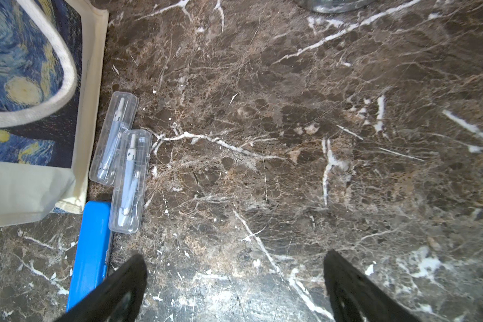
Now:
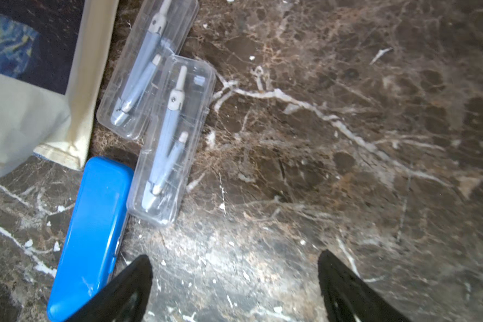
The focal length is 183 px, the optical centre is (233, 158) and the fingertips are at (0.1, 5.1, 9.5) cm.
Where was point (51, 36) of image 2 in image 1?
[61, 141]
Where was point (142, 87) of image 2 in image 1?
[112, 152]
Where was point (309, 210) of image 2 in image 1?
[215, 198]
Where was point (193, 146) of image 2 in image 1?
[145, 178]
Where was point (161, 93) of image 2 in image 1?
[122, 152]
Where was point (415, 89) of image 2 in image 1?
[254, 111]
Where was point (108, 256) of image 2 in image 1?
[101, 264]
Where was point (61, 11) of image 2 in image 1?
[65, 128]
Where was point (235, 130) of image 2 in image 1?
[167, 162]
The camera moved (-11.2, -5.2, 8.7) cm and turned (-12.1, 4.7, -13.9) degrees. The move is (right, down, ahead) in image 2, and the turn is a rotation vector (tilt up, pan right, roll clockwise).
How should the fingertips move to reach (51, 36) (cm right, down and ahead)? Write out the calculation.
Same point in image 1: (61, 141)
Lens distortion: small, but non-square pixels can throw off triangulation
Estimated depth: about 12.9 cm
Right of the camera: about -12.9 cm
Down from the camera: about -8.0 cm
Offset = (right, down, depth) - fingertips = (-12.9, -8.0, 12.9) - (0.1, 5.1, 9.5) = (-13.0, -13.1, 3.4) cm
Between the fingers? no
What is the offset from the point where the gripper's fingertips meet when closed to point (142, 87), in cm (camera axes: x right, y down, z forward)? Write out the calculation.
Same point in image 1: (112, 152)
Lens distortion: small
Without the rotation = (112, 152) rotated by (12.1, -4.7, 13.9) degrees = (93, 76)
Shift in x = 93 - 142 = -49 px
Pixels from centre = 93 - 233 = -140 px
Depth = (focal length * move right - pixels from centre * move ahead) / shift = (183 * (-11.2) - (-140) * 8.7) / (-49) = (-2049.6 - (-1218)) / (-49) = -831.6 / (-49) = 17.0 cm
Right of the camera: about -8.6 cm
Down from the camera: about -6.1 cm
Offset = (right, down, depth) - fingertips = (-8.6, -6.1, 17.0) - (0.1, 5.1, 9.5) = (-8.7, -11.2, 7.5) cm
Between the fingers? no
